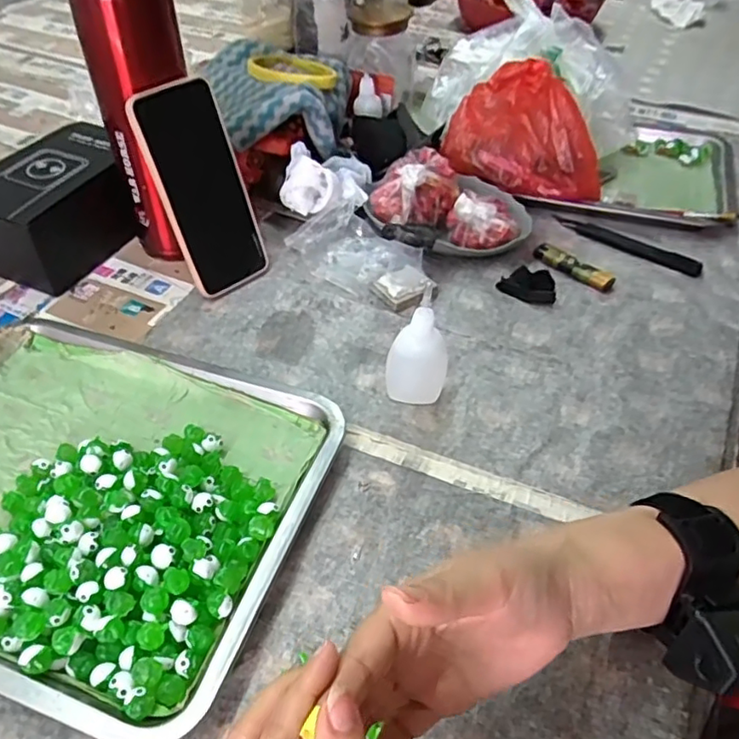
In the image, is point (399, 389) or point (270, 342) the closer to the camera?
point (399, 389)

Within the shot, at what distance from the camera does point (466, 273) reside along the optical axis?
0.580 m

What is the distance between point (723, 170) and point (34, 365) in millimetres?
748

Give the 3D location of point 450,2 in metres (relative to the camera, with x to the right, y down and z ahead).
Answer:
(0.135, -0.624, 1.149)

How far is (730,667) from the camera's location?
24.7 cm

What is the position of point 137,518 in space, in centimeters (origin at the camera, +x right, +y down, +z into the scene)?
(-14.7, 9.4, 34.5)

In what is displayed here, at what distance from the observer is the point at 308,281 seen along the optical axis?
0.562m

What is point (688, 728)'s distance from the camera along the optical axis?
291mm

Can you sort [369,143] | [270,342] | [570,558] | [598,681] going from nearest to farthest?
[570,558] < [598,681] < [270,342] < [369,143]

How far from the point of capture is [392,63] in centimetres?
71.7

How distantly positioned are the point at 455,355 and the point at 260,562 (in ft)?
0.824

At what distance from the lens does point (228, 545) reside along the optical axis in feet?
1.119

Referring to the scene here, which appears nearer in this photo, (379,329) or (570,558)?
(570,558)

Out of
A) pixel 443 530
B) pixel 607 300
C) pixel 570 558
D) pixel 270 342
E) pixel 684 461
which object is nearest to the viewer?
pixel 570 558

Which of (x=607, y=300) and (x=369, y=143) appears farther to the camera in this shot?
(x=369, y=143)

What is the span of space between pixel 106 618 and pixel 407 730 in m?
0.174

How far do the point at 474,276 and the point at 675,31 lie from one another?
76.2 centimetres

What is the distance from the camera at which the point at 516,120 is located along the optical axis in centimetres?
62.9

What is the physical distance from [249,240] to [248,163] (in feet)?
0.324

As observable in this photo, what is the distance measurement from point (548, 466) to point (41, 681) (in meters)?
0.347

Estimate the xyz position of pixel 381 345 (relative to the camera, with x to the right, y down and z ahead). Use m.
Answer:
(0.009, -0.017, 0.505)

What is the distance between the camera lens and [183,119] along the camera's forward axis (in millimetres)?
502

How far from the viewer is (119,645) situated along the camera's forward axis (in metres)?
0.296
